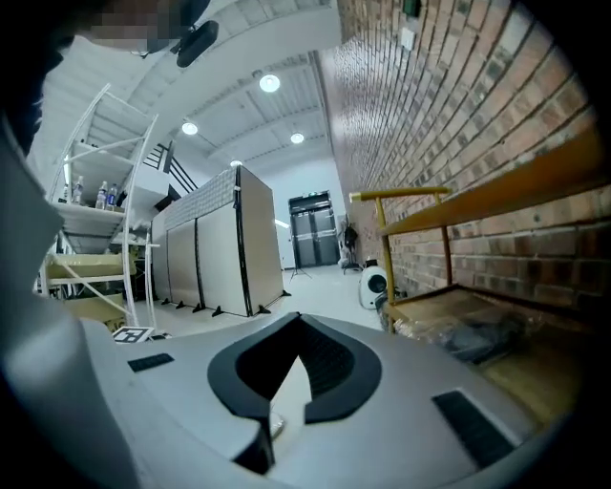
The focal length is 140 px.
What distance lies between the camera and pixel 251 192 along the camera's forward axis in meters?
1.718

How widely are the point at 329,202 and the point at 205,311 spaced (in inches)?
202.10

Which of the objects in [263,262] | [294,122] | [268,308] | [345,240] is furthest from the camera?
[294,122]

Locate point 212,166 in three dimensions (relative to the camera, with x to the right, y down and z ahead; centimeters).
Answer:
(-384.5, -321.0, 521.3)

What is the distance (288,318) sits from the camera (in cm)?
9.8

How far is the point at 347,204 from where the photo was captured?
4.234 meters

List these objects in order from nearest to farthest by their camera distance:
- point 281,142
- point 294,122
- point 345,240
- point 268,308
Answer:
point 268,308, point 345,240, point 294,122, point 281,142

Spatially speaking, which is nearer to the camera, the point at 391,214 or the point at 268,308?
the point at 391,214

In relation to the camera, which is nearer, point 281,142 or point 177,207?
point 177,207

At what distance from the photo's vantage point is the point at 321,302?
5.433ft

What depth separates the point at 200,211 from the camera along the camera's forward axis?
5.589 ft

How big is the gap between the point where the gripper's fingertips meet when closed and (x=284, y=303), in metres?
1.843

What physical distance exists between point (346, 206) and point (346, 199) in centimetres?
35.6

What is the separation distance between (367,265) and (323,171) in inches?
201.76

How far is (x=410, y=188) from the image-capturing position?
37.3 cm

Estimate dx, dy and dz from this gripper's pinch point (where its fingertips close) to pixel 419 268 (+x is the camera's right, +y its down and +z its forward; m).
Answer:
(0.735, 0.119, 0.629)

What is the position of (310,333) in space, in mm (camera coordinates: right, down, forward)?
(6, 64, 89)

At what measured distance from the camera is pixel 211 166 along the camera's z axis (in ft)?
16.962

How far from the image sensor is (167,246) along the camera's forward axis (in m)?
1.957

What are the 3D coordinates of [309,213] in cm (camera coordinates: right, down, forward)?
(31.8, -110.2, 564.8)

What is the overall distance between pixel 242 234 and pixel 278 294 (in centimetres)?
102.1

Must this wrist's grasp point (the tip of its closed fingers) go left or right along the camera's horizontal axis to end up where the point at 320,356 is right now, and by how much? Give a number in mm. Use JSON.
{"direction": "right", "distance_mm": 19}

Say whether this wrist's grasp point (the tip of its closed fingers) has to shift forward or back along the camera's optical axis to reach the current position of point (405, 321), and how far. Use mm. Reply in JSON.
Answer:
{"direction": "forward", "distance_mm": 155}

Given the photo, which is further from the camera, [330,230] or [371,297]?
[330,230]

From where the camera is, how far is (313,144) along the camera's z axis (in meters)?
5.593

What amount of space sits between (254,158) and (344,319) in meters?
7.435

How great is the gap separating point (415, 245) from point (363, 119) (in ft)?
4.269
